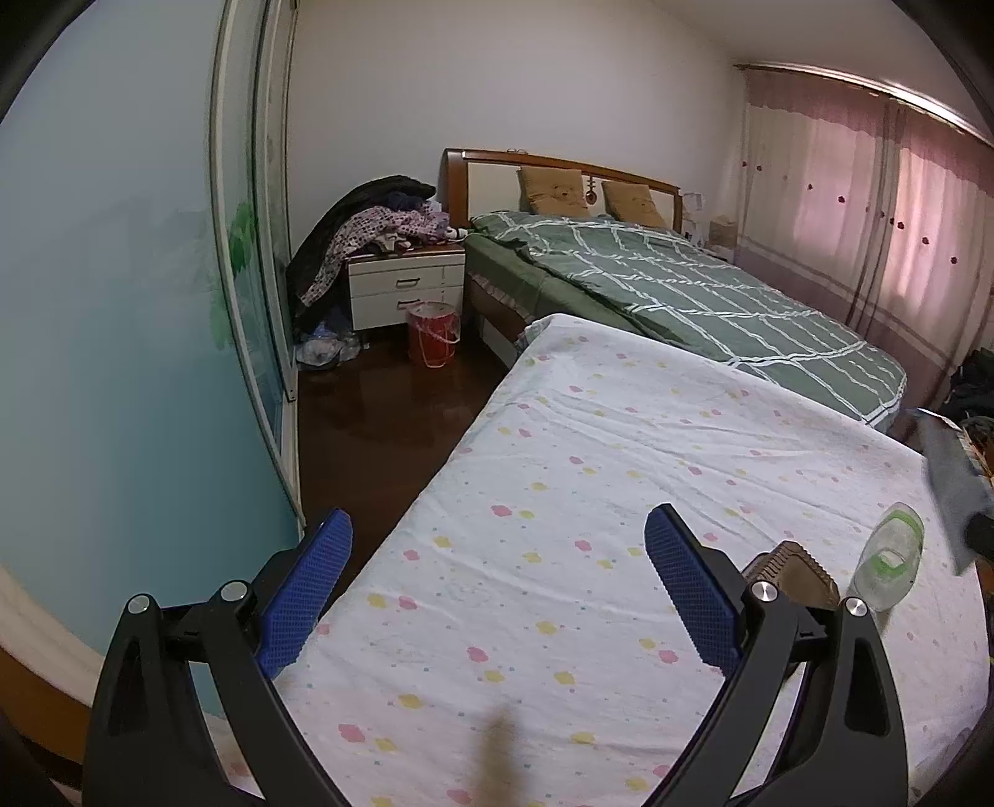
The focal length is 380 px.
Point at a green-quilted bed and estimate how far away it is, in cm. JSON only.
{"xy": [683, 291], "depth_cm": 134.1}
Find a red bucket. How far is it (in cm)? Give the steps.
Location: (433, 331)
Endpoints: (409, 335), (459, 335)
Apparent size = 459 − 409 = 50 px
Actual size ≈ 23.5 cm
Depth = focal length × actual size / apparent size = 380 × 23.5 / 50 = 178.6 cm
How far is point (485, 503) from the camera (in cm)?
21.6
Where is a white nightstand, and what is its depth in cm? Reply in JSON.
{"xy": [404, 288], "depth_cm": 175.5}
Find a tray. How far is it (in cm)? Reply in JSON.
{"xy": [793, 573], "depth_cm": 14.2}
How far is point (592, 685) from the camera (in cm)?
13.1
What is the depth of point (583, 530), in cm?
20.4
